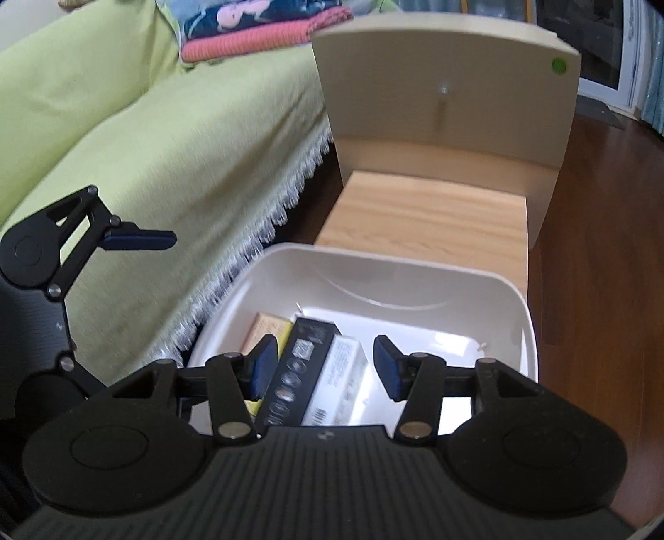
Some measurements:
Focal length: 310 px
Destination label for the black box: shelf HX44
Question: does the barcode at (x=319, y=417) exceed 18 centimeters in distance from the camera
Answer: Yes.

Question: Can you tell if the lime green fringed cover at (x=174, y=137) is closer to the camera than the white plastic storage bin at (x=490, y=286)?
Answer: No.

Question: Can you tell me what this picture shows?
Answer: A black gripper is held over a white bin containing a few small boxes, with a green-covered sofa, a light wooden surface with a cream panel, and a dark wood floor around it.

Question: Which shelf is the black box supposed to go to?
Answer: The black box should go to shelf HX44.

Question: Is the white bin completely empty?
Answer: No, there are boxes in it.

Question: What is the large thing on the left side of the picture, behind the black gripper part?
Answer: It is a sofa draped with a light green cover that has a fringed edge.

